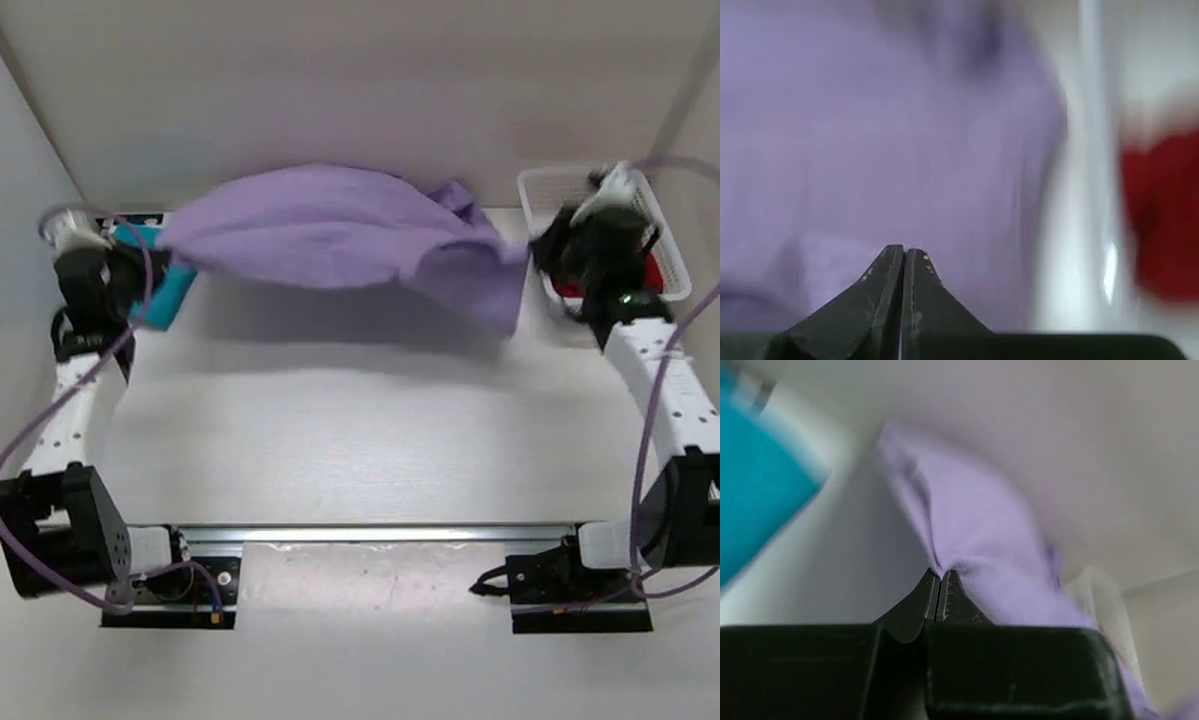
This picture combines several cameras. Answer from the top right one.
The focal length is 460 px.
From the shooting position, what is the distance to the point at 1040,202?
44.3cm

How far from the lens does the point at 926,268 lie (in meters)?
0.122

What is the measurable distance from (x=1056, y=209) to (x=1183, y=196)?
0.357 ft

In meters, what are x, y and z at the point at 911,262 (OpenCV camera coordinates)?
(-0.014, 0.024, 0.127)

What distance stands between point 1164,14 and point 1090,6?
8.1 centimetres

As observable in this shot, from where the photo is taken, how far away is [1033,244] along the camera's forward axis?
0.429 metres

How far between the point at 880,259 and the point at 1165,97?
41.0 cm

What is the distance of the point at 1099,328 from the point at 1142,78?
254 millimetres

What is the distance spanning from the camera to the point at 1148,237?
36.3 centimetres

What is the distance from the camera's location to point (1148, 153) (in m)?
0.408

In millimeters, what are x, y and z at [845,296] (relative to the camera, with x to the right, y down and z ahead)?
(-25, 26, 98)

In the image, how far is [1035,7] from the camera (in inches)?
19.57

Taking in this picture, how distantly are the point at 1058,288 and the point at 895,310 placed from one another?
0.323m

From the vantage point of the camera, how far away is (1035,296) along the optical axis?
15.94 inches

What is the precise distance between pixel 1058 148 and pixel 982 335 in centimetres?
44.1

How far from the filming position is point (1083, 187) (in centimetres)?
44.2

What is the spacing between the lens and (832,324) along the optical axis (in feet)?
0.269

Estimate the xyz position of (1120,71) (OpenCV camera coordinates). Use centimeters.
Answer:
(16.3, -11.0, 48.4)
